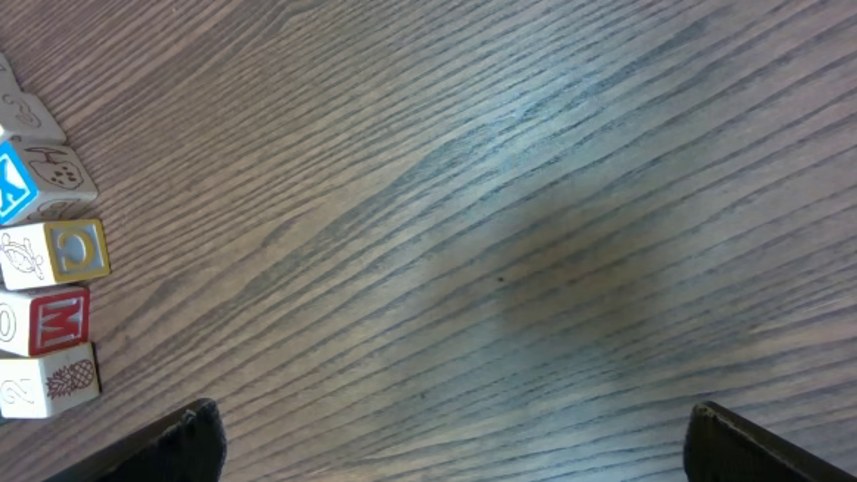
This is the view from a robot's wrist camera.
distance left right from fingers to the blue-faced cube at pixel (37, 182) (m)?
It comes to 0.193 metres left.
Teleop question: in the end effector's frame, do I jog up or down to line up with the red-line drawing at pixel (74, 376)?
The gripper should go down.
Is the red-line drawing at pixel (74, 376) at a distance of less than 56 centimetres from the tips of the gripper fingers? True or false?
true
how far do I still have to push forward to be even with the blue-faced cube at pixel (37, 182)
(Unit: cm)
14.0 centimetres more.
